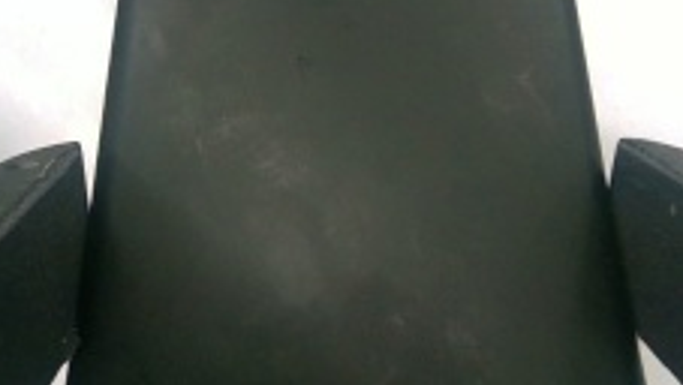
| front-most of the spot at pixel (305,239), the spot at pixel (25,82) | spot at pixel (305,239) |
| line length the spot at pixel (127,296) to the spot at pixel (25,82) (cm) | 18.7 |
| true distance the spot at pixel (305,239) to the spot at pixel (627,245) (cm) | 4.5 |
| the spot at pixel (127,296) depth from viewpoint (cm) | 8.7 |
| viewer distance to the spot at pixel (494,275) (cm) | 8.8 |
